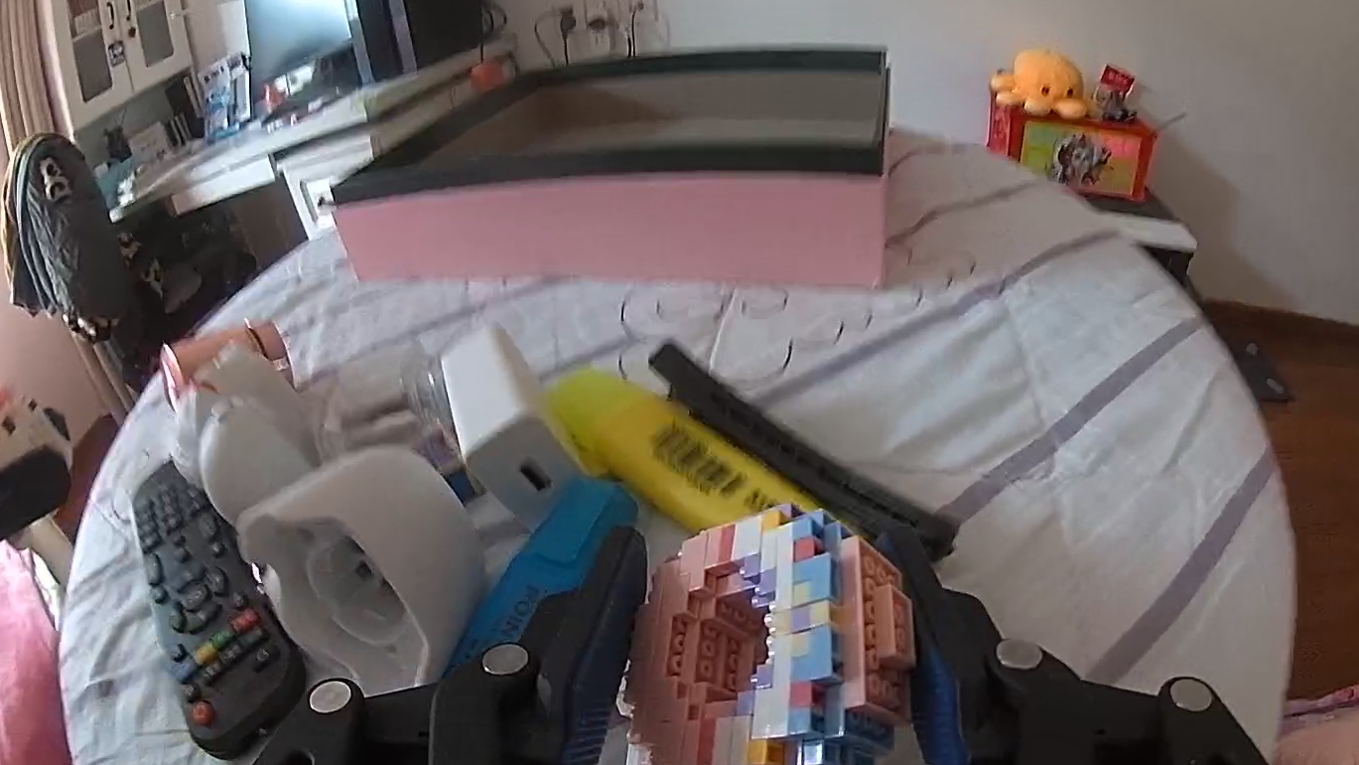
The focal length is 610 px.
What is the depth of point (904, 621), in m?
0.086
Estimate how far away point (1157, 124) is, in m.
1.103
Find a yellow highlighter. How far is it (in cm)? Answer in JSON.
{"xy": [626, 432], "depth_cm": 16.5}
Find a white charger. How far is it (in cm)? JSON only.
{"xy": [516, 451], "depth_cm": 14.5}
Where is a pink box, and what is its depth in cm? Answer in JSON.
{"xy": [715, 164], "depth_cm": 21.7}
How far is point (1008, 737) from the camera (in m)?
0.063
